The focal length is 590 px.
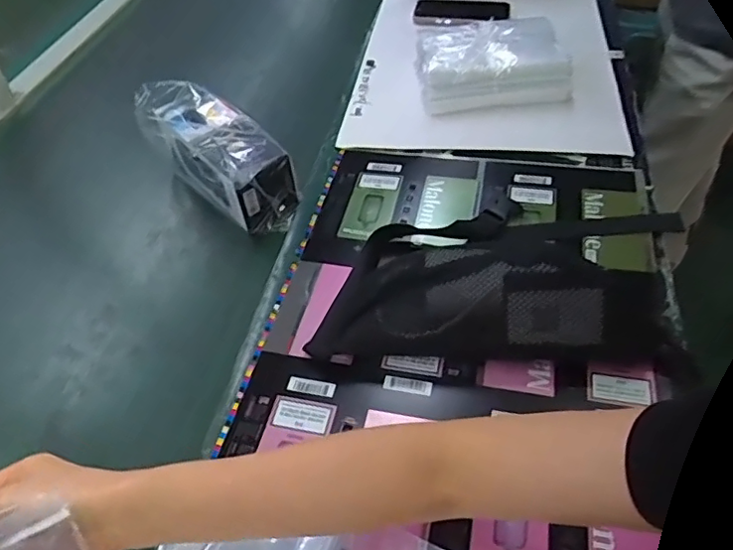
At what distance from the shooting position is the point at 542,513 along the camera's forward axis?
0.356 m

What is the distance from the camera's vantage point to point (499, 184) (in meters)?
0.690

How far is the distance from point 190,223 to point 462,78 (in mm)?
397

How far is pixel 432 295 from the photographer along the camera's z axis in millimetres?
546

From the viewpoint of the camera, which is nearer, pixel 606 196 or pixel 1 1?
pixel 606 196

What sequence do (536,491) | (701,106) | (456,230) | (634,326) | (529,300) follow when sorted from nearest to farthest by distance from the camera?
(536,491)
(529,300)
(634,326)
(456,230)
(701,106)

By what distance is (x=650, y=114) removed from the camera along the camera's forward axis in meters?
1.008

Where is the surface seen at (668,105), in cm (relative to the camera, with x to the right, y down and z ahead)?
(51.7, -29.0, 100.3)

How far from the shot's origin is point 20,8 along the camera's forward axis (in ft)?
4.996

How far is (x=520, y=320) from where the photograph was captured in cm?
50.2

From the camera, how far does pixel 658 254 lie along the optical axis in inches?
24.12

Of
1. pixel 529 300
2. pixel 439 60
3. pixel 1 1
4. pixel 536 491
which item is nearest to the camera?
pixel 536 491

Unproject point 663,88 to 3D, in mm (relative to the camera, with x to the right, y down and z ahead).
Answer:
(503, -315, 991)

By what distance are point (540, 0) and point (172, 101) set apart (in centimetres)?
69.0

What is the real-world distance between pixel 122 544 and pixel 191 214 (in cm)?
43.8

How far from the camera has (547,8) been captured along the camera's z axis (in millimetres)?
1063

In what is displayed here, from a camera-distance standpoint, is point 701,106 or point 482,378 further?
point 701,106

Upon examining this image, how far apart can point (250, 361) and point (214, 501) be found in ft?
0.671

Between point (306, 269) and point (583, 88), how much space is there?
47.0 cm

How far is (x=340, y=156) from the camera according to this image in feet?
2.443

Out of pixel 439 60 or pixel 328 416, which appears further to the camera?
pixel 439 60

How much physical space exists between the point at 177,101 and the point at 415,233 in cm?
36.3

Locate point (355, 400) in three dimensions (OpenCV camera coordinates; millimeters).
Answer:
(-10, 111, 518)
